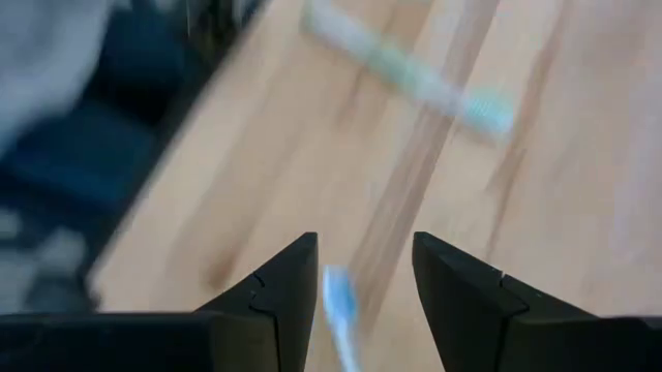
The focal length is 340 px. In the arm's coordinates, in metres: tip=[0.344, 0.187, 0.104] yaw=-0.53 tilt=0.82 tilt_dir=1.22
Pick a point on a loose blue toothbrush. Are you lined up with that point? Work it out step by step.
Loose blue toothbrush: pixel (339, 309)
Going straight down, the gripper lands at: (381, 288)
Error right in the image ≈ -0.026 m
Error up in the image ≈ -0.012 m
Image right, in the arm's axes = (cos(yaw), sin(yaw)) = (cos(-0.53), sin(-0.53)) = (0.863, -0.506)
Image up, in the arm's axes = (-sin(yaw), cos(yaw)) = (0.506, 0.863)
Move = error right × image right + error up × image up = -0.026 × (0.863, -0.506) + (-0.012) × (0.506, 0.863) = (-0.029, 0.003) m
Goal = tip + move = (0.344, 0.187) + (-0.029, 0.003) = (0.315, 0.190) m
Length of the move = √((-0.029)² + 0.003²) = 0.029 m
Lined up (within 0.02 m)? 0.029 ≥ 0.02, so no
